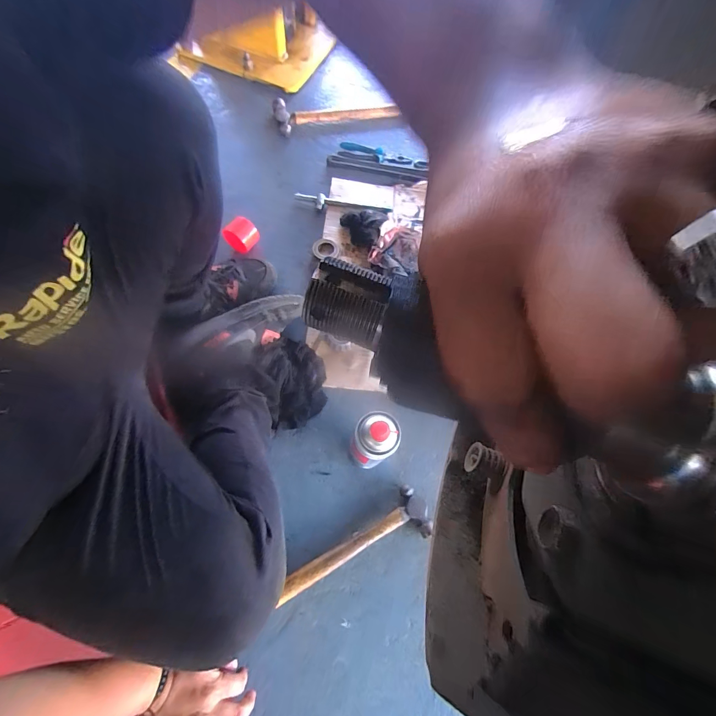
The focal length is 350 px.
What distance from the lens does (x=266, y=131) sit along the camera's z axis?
0.989 m

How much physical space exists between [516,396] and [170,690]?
61.8cm

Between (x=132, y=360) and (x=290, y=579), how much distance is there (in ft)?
1.352

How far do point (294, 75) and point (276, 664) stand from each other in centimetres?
147.5

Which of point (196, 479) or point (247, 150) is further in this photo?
point (247, 150)

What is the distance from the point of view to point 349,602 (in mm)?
573

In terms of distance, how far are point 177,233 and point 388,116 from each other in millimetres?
906

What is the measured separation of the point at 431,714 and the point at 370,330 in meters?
0.682

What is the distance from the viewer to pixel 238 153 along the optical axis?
0.959 m

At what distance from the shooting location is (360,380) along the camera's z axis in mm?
717

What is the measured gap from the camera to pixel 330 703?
1.727ft

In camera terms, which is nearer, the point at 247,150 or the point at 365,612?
the point at 365,612

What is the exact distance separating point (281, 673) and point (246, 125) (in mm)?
1260

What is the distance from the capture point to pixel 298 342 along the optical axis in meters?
0.740

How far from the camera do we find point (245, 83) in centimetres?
104.5

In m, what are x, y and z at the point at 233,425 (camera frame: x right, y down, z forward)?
(-0.192, 0.105, 0.535)

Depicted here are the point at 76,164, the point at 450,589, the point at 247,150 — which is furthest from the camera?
the point at 247,150

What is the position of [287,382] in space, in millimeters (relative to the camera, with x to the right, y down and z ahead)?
(-139, 48, 684)

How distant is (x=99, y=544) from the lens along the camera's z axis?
38.4cm

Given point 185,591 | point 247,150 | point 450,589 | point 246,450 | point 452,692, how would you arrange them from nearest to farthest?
point 452,692
point 450,589
point 185,591
point 246,450
point 247,150

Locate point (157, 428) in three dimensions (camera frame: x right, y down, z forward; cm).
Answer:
(-27.3, 9.6, 47.3)

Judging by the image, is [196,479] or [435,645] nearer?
[435,645]

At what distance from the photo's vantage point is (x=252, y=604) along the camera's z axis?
14.80 inches
